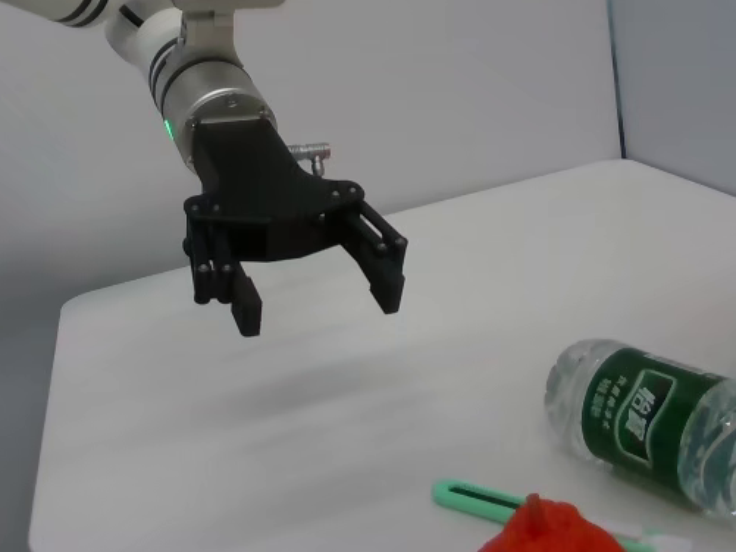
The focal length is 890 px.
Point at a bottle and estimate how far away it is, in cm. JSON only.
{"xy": [645, 414], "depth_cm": 41.9}
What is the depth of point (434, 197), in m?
0.931
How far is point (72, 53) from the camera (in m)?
0.832
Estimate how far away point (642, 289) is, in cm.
64.9
